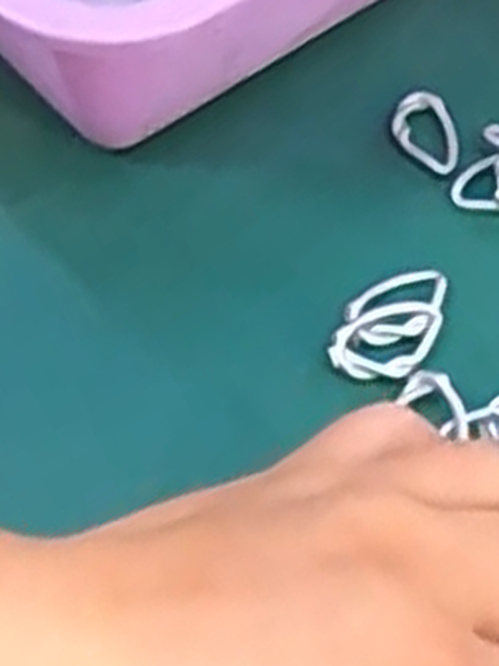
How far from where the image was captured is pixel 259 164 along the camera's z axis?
367mm

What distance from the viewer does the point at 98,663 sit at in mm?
212

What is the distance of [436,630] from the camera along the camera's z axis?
21.3 cm

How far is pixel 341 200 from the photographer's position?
0.361 metres

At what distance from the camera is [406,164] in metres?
0.371

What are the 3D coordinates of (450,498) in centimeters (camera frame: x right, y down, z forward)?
(3.8, 3.1, 24.2)

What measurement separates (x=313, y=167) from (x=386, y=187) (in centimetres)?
2.3

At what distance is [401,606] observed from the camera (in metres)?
0.214

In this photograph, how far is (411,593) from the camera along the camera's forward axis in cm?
21.6

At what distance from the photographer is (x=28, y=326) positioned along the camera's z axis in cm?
33.7

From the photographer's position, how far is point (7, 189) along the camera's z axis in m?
0.359

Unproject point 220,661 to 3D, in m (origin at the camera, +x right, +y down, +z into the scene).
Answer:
(-0.005, 0.053, 0.212)

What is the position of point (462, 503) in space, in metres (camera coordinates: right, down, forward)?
(0.040, 0.031, 0.242)
